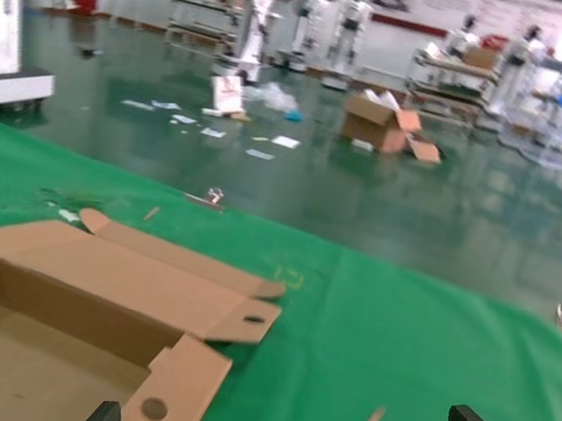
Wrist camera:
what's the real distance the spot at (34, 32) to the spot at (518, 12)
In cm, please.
582.0 cm

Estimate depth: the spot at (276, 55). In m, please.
6.668 m

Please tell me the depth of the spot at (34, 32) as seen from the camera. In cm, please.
526.8 cm

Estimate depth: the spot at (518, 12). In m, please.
5.756 m

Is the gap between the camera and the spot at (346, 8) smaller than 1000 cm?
yes

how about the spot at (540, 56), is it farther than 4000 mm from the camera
yes

